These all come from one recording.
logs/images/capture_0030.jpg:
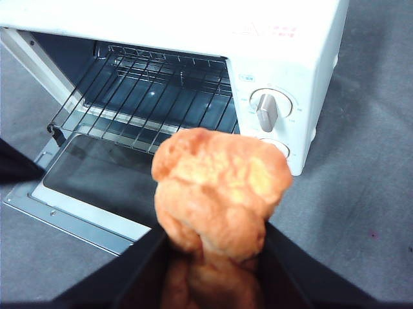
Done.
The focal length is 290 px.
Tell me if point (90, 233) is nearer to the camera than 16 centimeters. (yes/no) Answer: No
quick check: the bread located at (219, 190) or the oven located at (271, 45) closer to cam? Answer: The bread
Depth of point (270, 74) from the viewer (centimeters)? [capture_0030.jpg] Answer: 22.1 centimeters
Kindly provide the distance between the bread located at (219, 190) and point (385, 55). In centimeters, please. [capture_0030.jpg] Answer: 47.3 centimeters
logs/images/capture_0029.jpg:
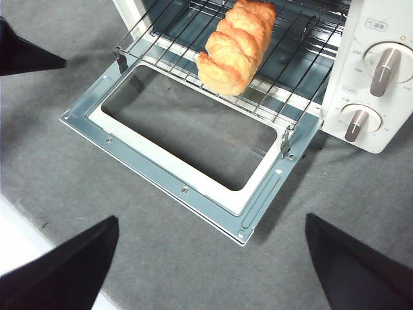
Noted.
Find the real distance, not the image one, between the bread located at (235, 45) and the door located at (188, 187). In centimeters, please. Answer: 15.8 centimeters
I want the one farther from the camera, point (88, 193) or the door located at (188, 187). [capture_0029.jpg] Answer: Point (88, 193)
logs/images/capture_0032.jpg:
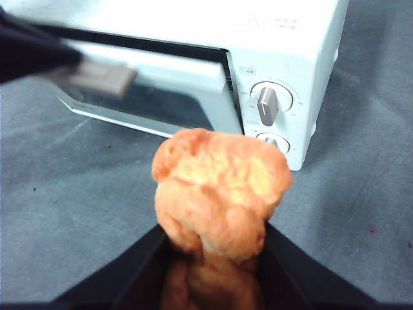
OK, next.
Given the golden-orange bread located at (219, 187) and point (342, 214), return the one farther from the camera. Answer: Point (342, 214)
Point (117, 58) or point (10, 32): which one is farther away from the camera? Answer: Point (117, 58)
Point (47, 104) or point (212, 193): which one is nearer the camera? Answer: Point (212, 193)
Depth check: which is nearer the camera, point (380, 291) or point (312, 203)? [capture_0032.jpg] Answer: Point (380, 291)
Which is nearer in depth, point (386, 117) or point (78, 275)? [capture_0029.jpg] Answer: Point (78, 275)
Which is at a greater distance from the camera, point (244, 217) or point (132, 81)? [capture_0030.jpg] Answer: Point (132, 81)
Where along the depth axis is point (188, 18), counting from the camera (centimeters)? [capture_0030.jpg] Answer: 24.7 centimeters
